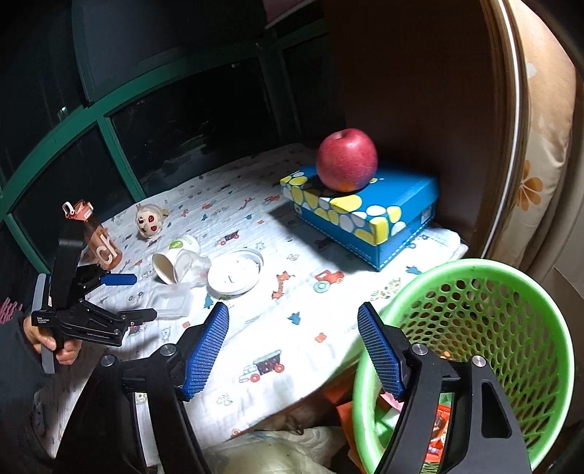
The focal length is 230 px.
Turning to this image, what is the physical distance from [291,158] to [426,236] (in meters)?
0.536

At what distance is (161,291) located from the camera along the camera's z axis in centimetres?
37.3

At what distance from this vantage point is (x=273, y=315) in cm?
28.1

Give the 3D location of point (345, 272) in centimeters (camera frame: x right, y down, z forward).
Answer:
(7.3, 3.4, 30.1)

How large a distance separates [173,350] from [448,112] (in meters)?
0.359

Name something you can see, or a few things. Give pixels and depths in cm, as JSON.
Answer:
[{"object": "basket", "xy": [475, 292], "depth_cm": 20.6}]

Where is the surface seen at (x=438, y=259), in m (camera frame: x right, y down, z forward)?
(0.200, 0.016, 0.260)

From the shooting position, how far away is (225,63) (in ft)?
1.802

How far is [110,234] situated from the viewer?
0.627 meters

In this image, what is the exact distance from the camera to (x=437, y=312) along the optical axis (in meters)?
0.238

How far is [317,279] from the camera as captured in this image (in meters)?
0.306

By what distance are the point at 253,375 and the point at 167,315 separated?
198mm

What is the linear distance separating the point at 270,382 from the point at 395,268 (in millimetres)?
216

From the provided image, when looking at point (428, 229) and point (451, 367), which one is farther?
point (428, 229)

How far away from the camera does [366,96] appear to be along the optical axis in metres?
0.309

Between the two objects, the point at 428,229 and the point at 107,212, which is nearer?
the point at 428,229

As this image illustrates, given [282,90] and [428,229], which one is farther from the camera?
[282,90]

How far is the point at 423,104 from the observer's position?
22.8 cm
